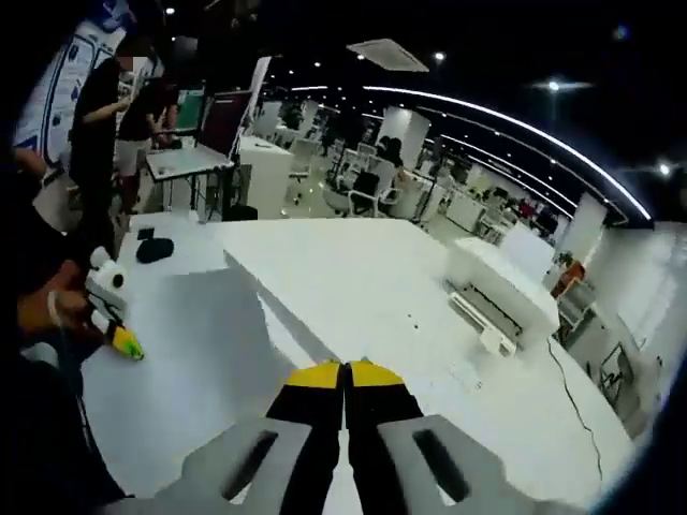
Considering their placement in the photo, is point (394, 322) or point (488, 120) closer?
point (394, 322)

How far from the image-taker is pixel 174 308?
30.7 centimetres

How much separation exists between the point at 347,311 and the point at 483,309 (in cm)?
42.8

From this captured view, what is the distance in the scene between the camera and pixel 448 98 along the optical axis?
300.9cm

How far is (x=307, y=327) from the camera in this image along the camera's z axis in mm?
380

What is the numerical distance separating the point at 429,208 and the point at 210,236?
3.925 m

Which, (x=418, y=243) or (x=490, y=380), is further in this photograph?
(x=418, y=243)

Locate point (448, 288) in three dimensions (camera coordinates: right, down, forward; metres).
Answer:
(0.326, 0.087, 0.652)

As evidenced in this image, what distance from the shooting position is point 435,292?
23.96 inches

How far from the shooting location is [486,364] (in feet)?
1.332

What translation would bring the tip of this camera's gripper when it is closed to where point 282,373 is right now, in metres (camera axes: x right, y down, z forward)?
(-0.101, 0.111, 0.164)

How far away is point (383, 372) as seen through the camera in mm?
90

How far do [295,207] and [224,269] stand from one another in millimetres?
2415

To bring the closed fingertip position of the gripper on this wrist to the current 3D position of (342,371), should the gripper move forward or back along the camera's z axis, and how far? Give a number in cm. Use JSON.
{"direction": "back", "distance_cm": 2.9}

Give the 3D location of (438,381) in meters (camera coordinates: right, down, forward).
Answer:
(0.173, 0.223, 0.346)

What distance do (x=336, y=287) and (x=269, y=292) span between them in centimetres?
15.1

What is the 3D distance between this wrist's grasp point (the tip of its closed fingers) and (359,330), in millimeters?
293

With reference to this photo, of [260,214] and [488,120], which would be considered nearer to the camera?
[260,214]

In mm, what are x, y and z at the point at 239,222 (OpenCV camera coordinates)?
(-306, -111, 607)

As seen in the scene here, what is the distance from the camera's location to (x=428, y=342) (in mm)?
428

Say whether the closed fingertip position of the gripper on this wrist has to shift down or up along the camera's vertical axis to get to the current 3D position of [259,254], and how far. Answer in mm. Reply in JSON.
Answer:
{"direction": "up", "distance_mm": 69}

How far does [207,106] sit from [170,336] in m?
1.508

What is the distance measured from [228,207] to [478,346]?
0.992 m

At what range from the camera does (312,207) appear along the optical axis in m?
2.906

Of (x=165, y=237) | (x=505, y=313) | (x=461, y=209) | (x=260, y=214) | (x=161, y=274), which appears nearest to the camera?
(x=161, y=274)

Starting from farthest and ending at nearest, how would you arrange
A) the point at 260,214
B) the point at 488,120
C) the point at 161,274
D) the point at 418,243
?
1. the point at 488,120
2. the point at 260,214
3. the point at 418,243
4. the point at 161,274

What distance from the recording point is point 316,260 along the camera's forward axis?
568mm
